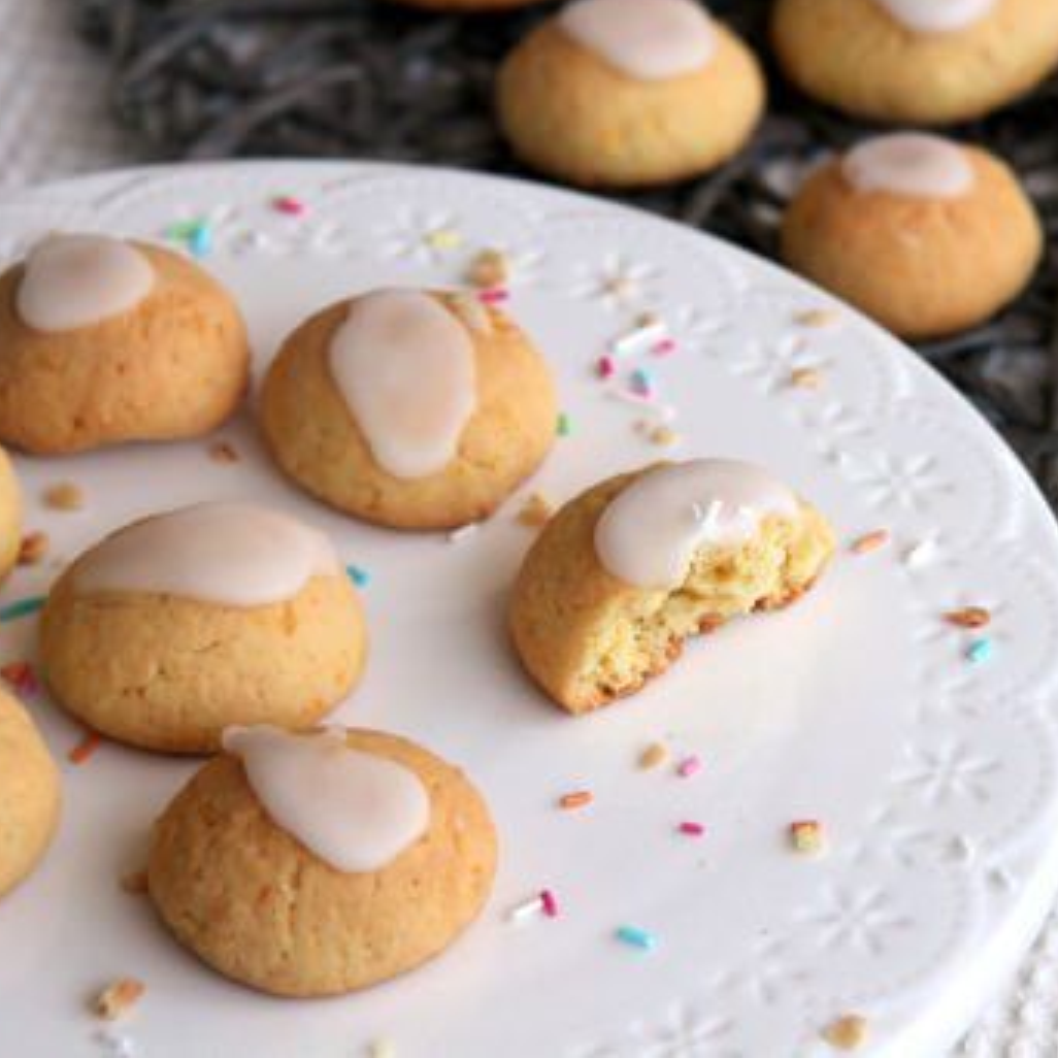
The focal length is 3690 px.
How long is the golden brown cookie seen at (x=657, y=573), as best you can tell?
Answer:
4.2cm.
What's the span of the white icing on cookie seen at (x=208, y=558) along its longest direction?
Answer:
3.4cm.
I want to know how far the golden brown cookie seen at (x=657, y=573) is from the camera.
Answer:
47.6cm.
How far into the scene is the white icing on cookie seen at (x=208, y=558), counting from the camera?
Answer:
47.3cm.
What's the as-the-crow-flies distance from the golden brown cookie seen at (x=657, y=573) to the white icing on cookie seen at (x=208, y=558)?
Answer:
5.8cm.
